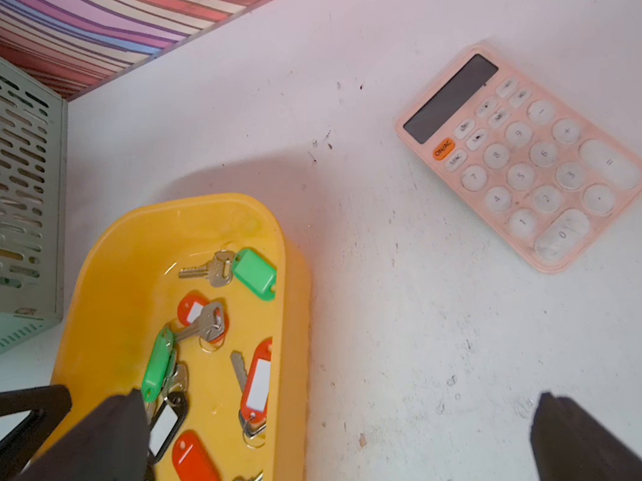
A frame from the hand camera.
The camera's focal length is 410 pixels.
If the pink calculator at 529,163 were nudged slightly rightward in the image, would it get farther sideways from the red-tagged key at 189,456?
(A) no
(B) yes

(B)

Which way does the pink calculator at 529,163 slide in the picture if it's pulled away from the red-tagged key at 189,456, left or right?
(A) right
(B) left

(A)

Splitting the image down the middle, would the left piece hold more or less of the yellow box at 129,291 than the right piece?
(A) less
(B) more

(B)

